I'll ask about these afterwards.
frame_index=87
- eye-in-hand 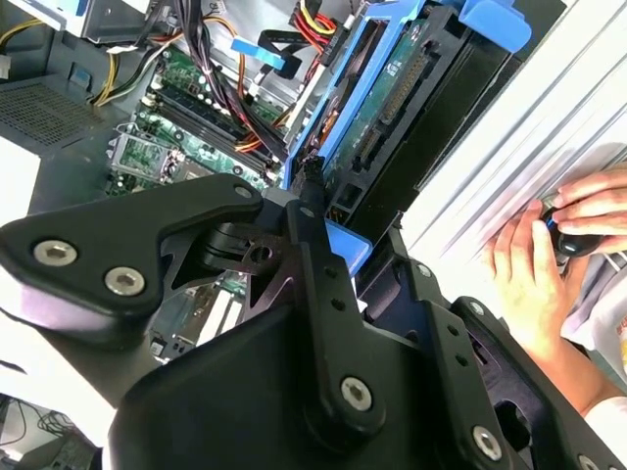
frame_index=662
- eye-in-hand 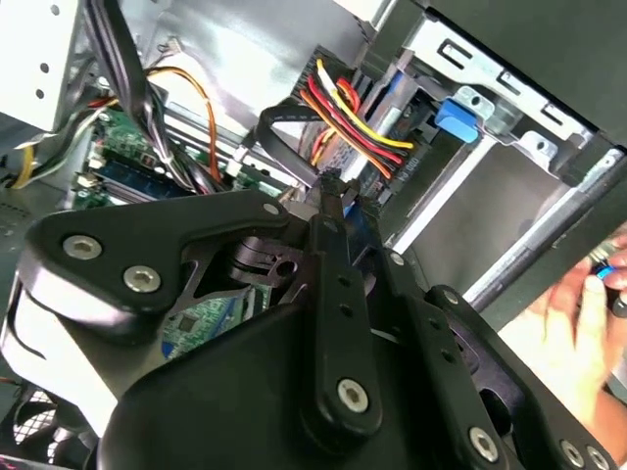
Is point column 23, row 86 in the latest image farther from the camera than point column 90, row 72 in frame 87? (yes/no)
no
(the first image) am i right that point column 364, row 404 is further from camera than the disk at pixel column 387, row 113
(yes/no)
no
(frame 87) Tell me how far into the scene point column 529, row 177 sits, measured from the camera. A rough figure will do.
44 centimetres
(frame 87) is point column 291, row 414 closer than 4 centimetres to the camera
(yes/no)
no
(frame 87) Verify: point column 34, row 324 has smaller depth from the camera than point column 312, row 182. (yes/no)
yes
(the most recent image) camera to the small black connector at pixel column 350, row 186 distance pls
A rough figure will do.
16 centimetres
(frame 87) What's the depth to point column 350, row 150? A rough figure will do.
14 centimetres
